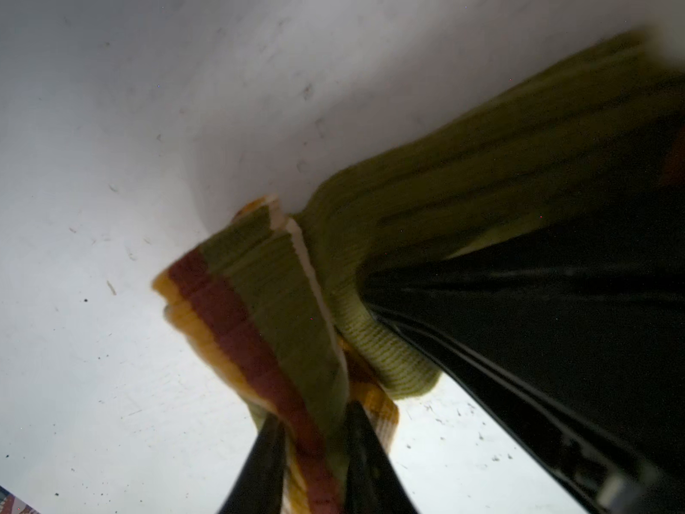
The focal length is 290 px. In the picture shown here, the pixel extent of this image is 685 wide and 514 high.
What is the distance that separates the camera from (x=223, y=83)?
0.283 ft

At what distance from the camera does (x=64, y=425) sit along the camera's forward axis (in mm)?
217

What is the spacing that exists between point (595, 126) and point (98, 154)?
16.1 centimetres

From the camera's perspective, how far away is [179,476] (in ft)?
0.731

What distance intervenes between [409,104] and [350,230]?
3.9 centimetres

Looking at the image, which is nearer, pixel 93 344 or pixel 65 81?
pixel 65 81

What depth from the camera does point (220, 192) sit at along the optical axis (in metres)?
0.104

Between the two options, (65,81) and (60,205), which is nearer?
(65,81)

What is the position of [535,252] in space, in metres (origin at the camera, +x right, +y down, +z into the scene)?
(0.043, -0.001, 0.070)

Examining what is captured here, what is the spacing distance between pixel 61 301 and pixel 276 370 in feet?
0.528

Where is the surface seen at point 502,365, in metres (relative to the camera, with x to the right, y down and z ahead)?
(0.030, 0.019, 0.059)

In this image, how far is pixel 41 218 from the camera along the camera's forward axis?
12.1 cm

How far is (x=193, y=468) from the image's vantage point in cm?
21.1

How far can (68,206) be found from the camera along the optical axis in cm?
11.6

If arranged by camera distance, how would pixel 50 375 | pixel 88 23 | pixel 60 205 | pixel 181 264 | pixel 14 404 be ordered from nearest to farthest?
1. pixel 181 264
2. pixel 88 23
3. pixel 60 205
4. pixel 50 375
5. pixel 14 404

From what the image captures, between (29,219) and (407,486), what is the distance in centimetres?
24.1

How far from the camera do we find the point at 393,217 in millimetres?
94

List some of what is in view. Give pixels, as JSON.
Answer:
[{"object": "striped cuff", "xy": [260, 321]}]
